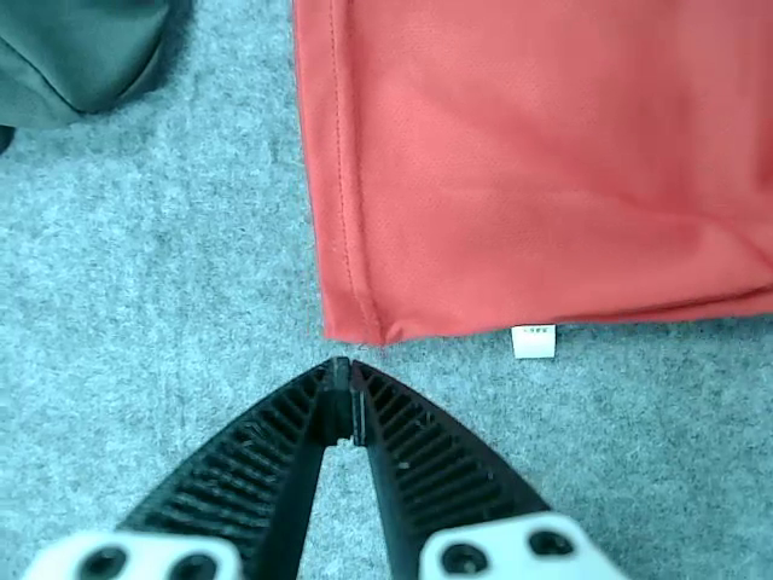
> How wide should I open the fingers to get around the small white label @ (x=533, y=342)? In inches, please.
My estimate is 0.6 in.
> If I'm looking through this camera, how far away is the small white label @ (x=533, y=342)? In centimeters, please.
Roughly 20.2 cm.
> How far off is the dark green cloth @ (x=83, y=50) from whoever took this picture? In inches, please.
The dark green cloth @ (x=83, y=50) sits about 7.0 in away.
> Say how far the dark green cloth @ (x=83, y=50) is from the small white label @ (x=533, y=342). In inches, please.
About 7.2 in.
